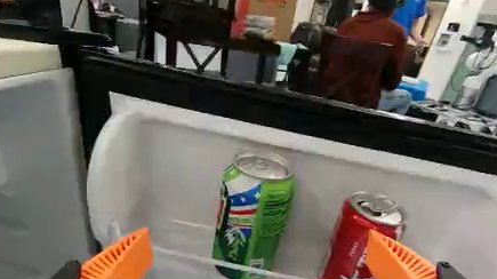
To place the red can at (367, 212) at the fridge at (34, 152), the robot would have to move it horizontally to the left in the image.
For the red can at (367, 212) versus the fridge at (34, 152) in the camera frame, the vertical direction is down.
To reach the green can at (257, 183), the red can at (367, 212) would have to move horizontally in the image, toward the left.
